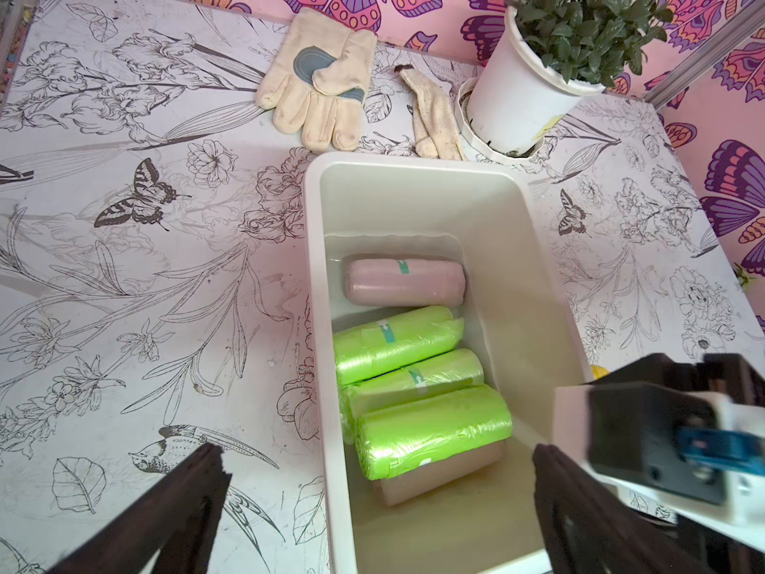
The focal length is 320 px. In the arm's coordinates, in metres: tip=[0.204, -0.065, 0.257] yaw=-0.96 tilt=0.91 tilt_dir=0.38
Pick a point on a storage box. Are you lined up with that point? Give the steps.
Storage box: at (317, 208)
Spot straight below the gripper: (331, 447)
Error right in the picture ≈ -0.019 m
Error up in the picture ≈ 0.150 m
Picture right, in the arm's axes = (cos(yaw), sin(yaw)) = (cos(-0.96), sin(-0.96)) = (0.574, -0.819)
Picture up, in the arm's axes = (-sin(yaw), cos(yaw)) = (0.819, 0.574)
Move = error right × picture right + error up × picture up = -0.019 × (0.574, -0.819) + 0.150 × (0.819, 0.574) = (0.112, 0.102) m
New position = tip + move = (0.204, -0.065) + (0.112, 0.102) = (0.316, 0.037) m
Distance to move = √(0.112² + 0.102²) = 0.151 m
Lined up (within 0.02 m)? 0.151 ≥ 0.02, so no
